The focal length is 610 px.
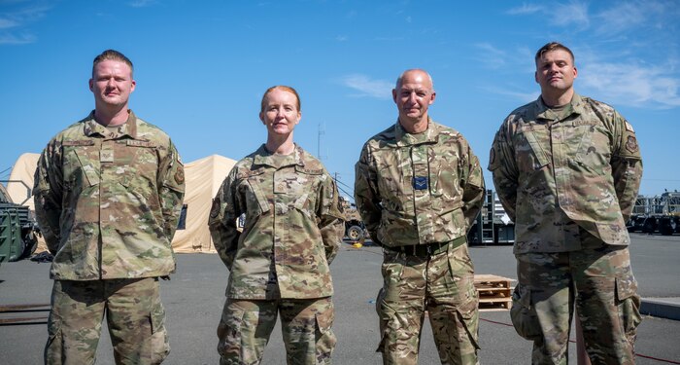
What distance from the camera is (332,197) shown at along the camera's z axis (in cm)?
408

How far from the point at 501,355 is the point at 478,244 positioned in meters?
20.6

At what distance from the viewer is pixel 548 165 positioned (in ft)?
12.5

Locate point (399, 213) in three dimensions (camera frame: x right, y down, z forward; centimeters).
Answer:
(38, 20, 388)

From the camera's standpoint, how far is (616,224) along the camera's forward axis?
3.69 metres

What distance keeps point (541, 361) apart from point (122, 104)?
2947 mm

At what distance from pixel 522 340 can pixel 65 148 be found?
15.6ft

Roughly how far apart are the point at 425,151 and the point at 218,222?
1.42m

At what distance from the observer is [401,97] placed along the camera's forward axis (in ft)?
13.0

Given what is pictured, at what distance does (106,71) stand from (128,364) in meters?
1.71

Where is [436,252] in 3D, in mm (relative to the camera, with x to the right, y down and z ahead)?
(597, 432, 3777)

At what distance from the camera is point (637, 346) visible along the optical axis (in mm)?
5852

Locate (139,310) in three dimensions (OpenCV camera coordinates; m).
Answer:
(-1.16, 0.74, 3.53)

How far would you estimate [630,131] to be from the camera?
3.89 metres

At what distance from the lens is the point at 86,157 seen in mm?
3617

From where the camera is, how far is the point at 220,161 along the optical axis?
2533 centimetres

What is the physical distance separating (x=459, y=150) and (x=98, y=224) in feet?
7.49

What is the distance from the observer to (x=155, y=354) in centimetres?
353
